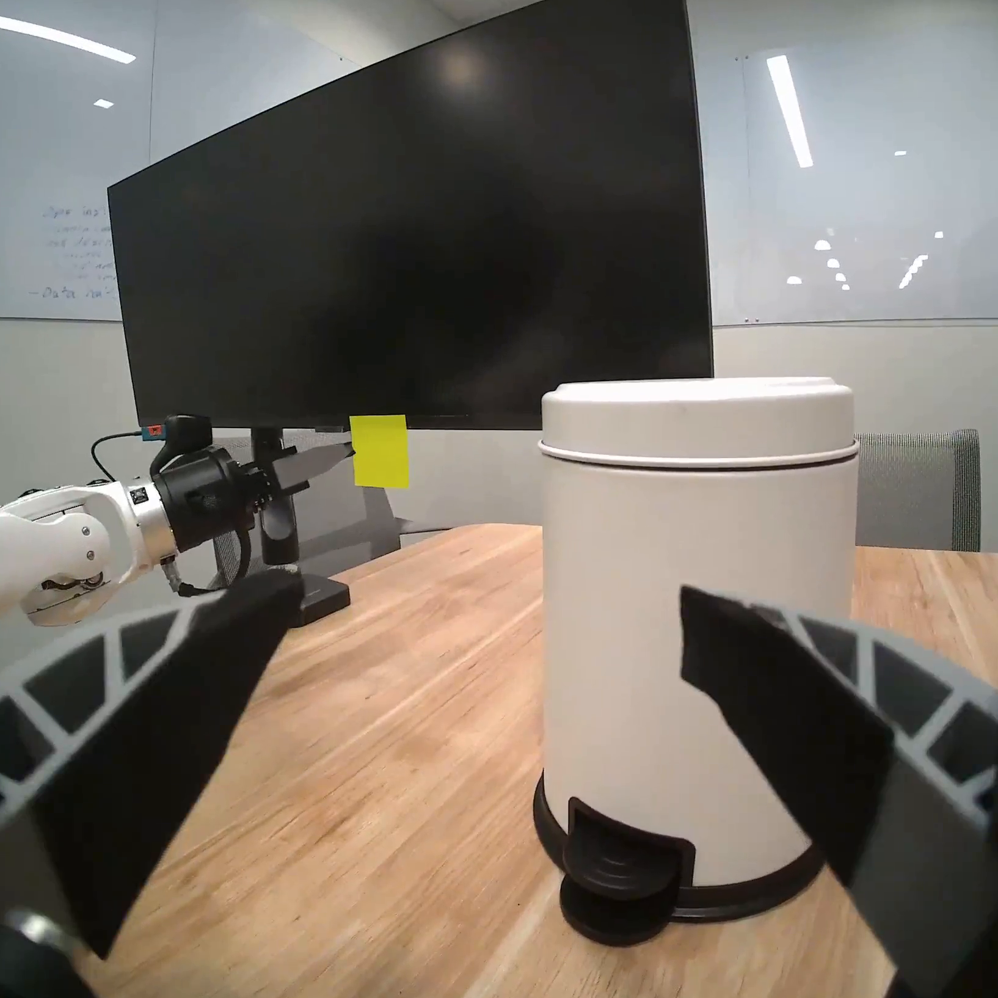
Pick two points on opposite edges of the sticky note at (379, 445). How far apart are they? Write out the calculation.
Physical size ≈ 7.6 cm
Edges: (378, 415), (381, 487)
Size in pixels = √((381 - 378)² + (487 - 415)²) = 72 px
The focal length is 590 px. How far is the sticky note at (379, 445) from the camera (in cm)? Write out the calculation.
Distance = focal length · physical size / size in pixels = 590 · 7.6 / 72 = 62.3 cm
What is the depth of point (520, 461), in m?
3.205
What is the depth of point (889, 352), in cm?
229.2
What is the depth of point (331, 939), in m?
0.260
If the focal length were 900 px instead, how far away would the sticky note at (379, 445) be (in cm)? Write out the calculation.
Distance = focal length · physical size / size in pixels = 900 · 7.6 / 72 = 95.0 cm
